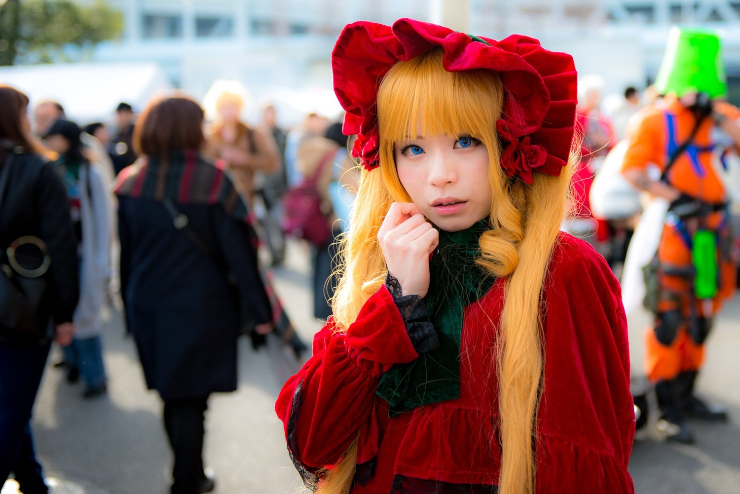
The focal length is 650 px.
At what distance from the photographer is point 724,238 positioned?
3.63 m

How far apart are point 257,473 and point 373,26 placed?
8.94 feet

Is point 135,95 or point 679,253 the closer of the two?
point 679,253

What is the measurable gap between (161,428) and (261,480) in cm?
96

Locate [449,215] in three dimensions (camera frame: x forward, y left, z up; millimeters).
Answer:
(1341, -165, 64)

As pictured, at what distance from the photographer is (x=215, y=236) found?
120 inches

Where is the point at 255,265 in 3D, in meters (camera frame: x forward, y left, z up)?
(3.09, 0.54, -0.09)

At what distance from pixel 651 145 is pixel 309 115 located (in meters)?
5.64

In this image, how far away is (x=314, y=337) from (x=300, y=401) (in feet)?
0.51

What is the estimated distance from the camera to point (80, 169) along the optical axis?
4.60 m

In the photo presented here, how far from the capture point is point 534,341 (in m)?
1.23

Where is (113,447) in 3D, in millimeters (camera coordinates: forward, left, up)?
(3736, 1478, -1153)

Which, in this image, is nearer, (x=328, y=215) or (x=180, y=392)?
(x=180, y=392)

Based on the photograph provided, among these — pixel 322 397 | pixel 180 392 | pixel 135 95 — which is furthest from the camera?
pixel 135 95

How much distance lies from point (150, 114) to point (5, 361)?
1281 millimetres

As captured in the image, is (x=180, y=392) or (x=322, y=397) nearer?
(x=322, y=397)

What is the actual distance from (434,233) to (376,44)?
15.7 inches

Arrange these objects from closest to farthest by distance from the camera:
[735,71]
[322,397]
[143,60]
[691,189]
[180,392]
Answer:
1. [322,397]
2. [180,392]
3. [691,189]
4. [735,71]
5. [143,60]

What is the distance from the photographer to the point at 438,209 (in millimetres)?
1328

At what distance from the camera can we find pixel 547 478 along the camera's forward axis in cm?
116

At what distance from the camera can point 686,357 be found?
12.2 feet

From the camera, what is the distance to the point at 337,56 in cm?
137

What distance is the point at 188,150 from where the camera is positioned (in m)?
3.09
